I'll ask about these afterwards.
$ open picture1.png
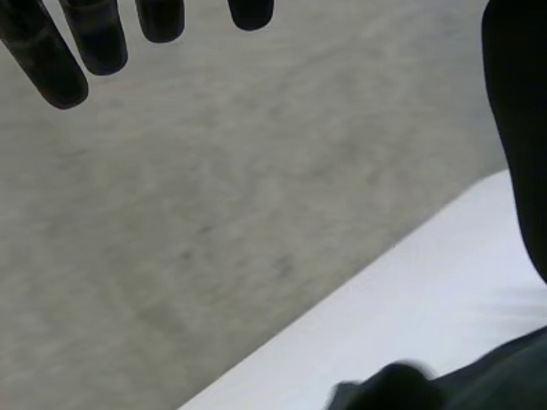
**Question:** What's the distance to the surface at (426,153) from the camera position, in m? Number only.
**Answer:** 0.888

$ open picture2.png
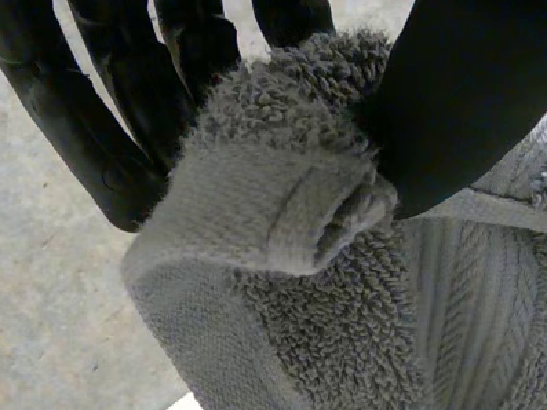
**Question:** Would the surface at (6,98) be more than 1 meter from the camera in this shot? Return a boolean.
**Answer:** false

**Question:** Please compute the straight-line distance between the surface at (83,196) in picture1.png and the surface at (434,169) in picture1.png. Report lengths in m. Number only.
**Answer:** 0.559

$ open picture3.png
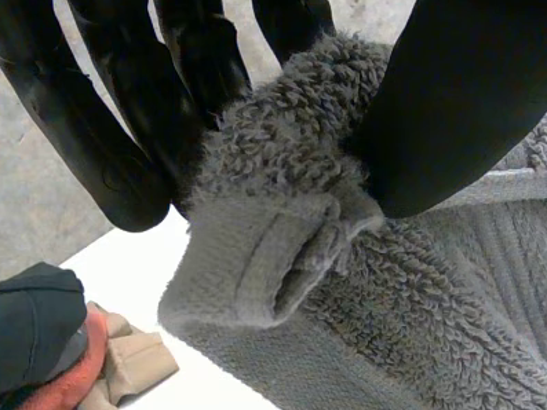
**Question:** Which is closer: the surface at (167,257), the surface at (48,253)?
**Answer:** surface at (167,257)

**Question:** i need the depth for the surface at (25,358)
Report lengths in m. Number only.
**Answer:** 0.285

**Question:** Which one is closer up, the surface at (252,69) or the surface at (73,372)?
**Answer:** surface at (73,372)

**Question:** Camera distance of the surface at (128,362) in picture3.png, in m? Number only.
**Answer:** 0.373

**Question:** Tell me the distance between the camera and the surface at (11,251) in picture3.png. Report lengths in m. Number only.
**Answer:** 0.644

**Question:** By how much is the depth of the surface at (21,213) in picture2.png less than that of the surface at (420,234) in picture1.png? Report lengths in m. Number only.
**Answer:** 0.206

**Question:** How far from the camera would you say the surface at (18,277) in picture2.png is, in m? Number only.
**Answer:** 0.615

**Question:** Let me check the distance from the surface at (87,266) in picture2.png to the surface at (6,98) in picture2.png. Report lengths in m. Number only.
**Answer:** 0.212

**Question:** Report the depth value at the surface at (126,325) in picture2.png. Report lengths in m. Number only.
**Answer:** 0.668

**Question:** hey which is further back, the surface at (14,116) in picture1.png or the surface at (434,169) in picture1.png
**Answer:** surface at (434,169) in picture1.png

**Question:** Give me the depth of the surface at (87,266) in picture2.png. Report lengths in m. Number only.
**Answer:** 0.646

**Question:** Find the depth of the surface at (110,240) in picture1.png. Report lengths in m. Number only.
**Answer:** 0.625

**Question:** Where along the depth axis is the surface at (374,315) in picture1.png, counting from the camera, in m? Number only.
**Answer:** 0.635

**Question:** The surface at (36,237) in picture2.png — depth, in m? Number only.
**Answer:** 0.623

